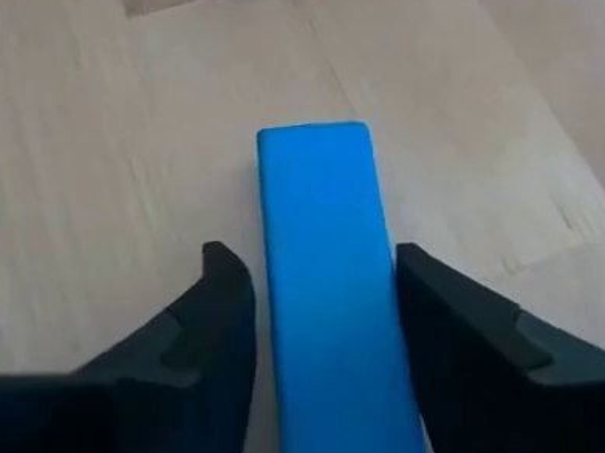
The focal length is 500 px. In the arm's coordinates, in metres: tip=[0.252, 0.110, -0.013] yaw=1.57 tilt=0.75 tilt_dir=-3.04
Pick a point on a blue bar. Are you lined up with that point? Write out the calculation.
Blue bar: at (331, 279)
Going straight down, the gripper lands at: (334, 268)
Gap right in the image ≈ 0.000 m
Gap up in the image ≈ -0.006 m
Image right, in the arm's axes = (cos(yaw), sin(yaw)) = (cos(1.57), sin(1.57)) = (0.001, 1.000)
Image up, in the arm's axes = (-sin(yaw), cos(yaw)) = (-1.000, 0.001)
Move = gap right × image right + gap up × image up = 0.000 × (0.001, 1.000) + (-0.006) × (-1.000, 0.001) = (0.006, 0.000) m
Goal = tip + move = (0.252, 0.110) + (0.006, 0.000) = (0.258, 0.110) m
Distance to move = √(0.006² + 0.000²) = 0.006 m
Lined up (within 0.02 m)? 0.006 < 0.02, so yes
